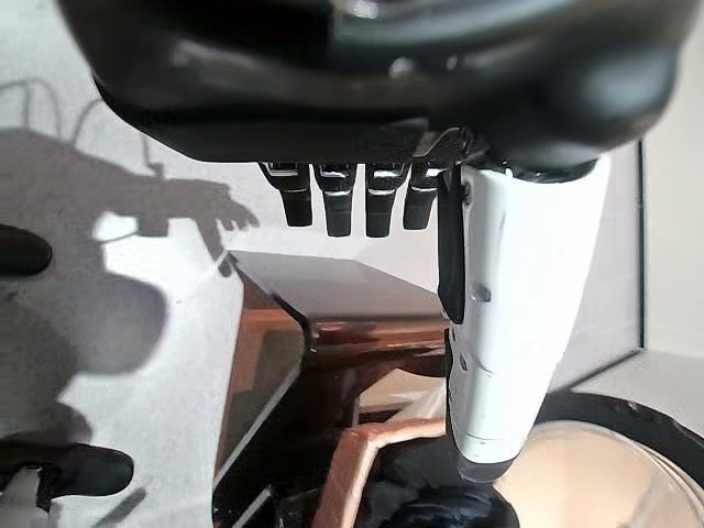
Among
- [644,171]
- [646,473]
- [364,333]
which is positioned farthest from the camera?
[644,171]

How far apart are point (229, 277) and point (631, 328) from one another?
1.438 m

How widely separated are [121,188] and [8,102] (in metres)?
0.163

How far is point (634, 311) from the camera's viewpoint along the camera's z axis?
133.2 cm

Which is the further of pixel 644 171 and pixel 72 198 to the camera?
pixel 644 171

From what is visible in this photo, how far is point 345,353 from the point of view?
0.359 meters

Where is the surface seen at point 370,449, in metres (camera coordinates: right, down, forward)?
(0.007, 0.168, 0.315)

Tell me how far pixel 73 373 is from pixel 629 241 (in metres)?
1.608

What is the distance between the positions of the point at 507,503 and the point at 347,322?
29.8 centimetres

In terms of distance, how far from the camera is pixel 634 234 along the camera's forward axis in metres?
1.310

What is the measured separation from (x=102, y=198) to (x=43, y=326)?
19.7cm

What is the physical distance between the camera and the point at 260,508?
41.7cm

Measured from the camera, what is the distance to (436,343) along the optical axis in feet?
1.457

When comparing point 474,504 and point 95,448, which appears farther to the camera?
point 95,448

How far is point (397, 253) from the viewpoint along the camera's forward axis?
32.31 inches

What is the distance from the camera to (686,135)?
119.4 centimetres

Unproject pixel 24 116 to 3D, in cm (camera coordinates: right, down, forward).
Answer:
(-45.5, -19.2, 47.8)

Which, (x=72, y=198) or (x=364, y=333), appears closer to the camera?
(x=364, y=333)

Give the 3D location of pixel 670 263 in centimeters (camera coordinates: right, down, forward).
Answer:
(109.2, 1.8, 126.2)

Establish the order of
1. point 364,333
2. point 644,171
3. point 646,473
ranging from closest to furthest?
1. point 364,333
2. point 646,473
3. point 644,171

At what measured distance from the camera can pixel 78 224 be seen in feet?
1.689

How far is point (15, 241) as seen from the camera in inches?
18.50

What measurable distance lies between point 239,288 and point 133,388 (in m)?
0.218
